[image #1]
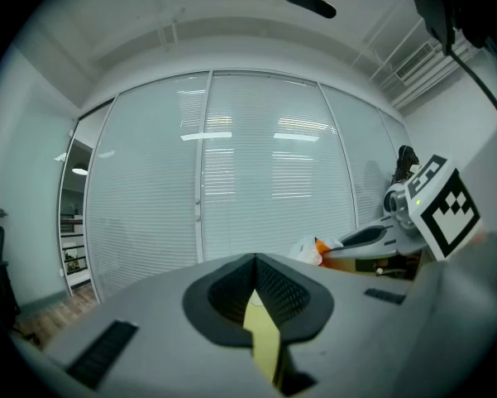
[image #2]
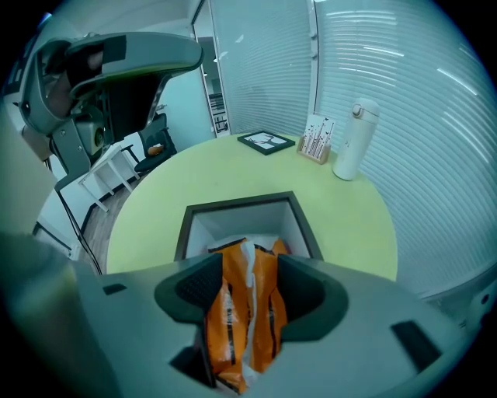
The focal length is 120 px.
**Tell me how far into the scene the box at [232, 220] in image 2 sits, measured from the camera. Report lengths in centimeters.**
15.3 cm.

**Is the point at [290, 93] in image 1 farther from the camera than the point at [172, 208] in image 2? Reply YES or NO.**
YES.

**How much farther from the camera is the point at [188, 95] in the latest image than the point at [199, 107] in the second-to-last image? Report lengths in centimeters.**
58.1 cm.

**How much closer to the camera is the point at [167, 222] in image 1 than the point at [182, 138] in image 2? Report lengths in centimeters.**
107.1 cm.

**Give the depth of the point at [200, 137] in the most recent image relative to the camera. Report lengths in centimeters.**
188.4 cm.

